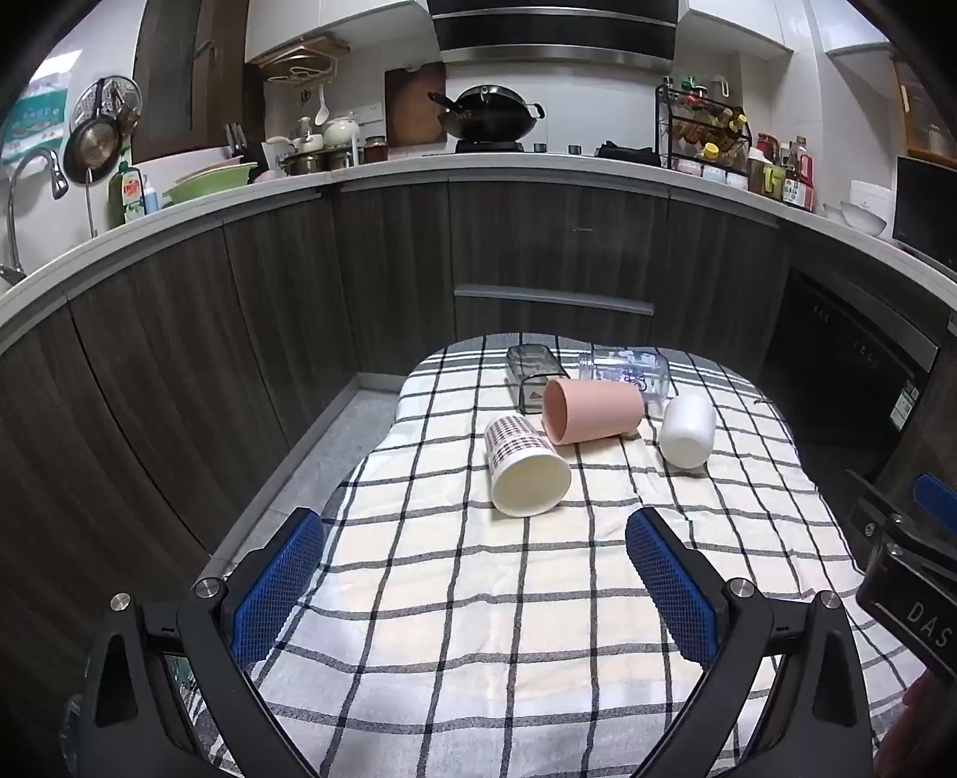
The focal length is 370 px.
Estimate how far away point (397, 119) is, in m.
1.171
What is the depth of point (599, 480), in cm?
36.4
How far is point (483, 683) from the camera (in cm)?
20.3
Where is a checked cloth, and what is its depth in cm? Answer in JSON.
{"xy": [453, 636], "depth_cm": 23.6}
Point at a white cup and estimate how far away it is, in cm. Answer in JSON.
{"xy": [686, 438], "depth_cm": 34.1}
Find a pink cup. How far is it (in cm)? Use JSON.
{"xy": [579, 412], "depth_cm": 37.1}
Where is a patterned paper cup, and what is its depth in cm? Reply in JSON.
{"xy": [530, 476], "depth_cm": 30.9}
